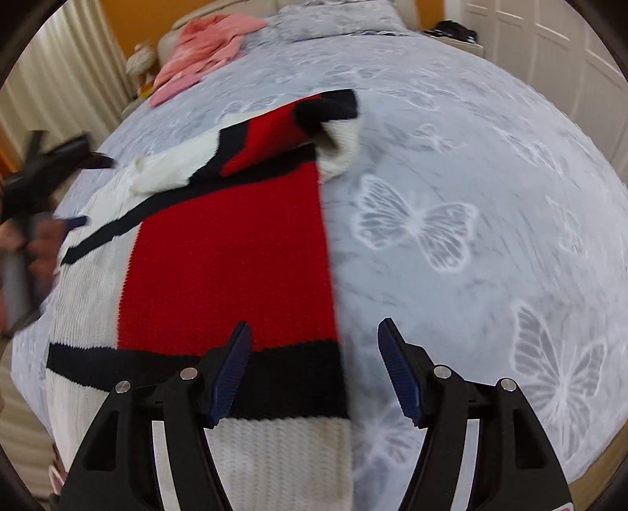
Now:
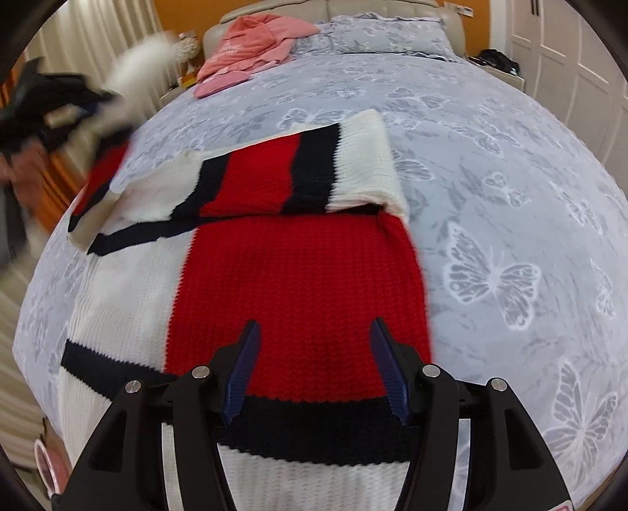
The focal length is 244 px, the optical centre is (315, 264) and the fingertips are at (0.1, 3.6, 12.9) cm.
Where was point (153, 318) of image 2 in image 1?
[110, 303]
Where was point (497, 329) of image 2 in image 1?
[420, 272]
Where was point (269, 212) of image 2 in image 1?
[197, 197]
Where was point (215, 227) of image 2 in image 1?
[156, 217]
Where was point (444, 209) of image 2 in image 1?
[359, 164]
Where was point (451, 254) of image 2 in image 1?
[362, 203]
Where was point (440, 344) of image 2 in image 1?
[347, 291]
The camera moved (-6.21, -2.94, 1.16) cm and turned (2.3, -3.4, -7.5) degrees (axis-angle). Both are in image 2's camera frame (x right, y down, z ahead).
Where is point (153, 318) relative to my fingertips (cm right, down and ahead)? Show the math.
Same point in image 1: (110, 303)
Lens distortion: too large to triangulate
Depth by eye ~ 19.6 cm
Right of the camera ~ -15.8 cm
Down from the camera ~ 5.2 cm
From the fingertips = (right, down, depth) - fingertips = (-15.8, 5.2, 19.6) - (0.1, 3.6, 12.9) = (-15.9, 1.6, 6.7) cm
Between the fingers? no
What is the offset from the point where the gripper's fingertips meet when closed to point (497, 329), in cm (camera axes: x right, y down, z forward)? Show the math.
Same point in image 1: (420, 272)
Lens distortion: too large to triangulate
Depth by eye ~ 15.2 cm
Right of the camera ~ 14.7 cm
Down from the camera ~ 5.2 cm
From the fingertips = (right, down, depth) - fingertips = (14.7, 5.2, 15.2) - (0.1, 3.6, 12.9) = (14.6, 1.6, 2.3) cm
Between the fingers? no
